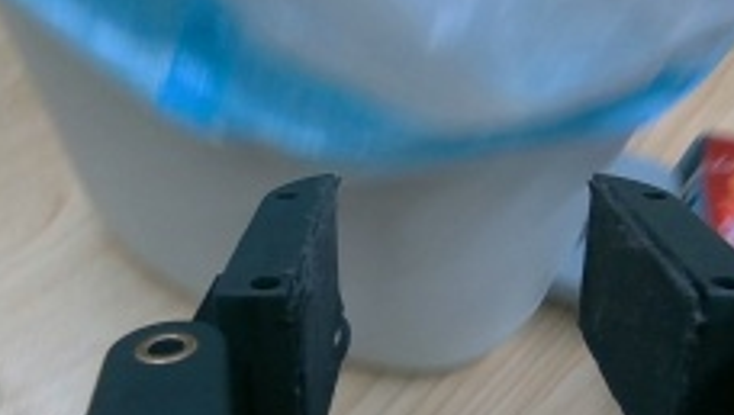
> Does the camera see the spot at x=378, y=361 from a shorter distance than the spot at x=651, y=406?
No.
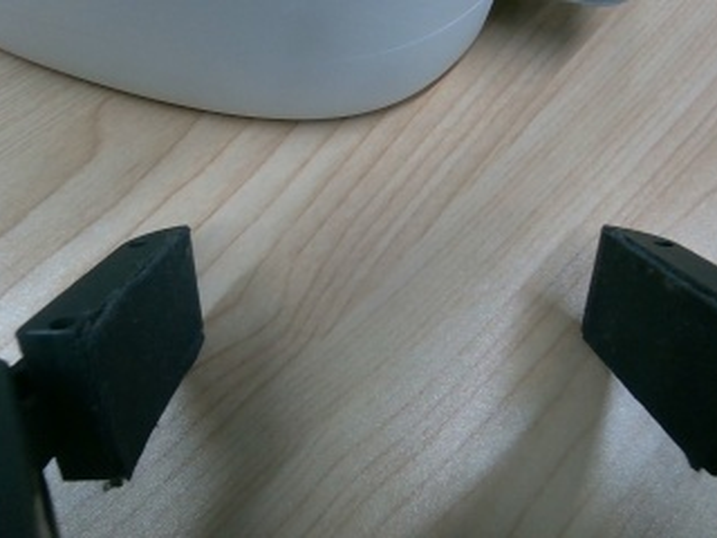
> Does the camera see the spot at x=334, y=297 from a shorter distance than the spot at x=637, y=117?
Yes.
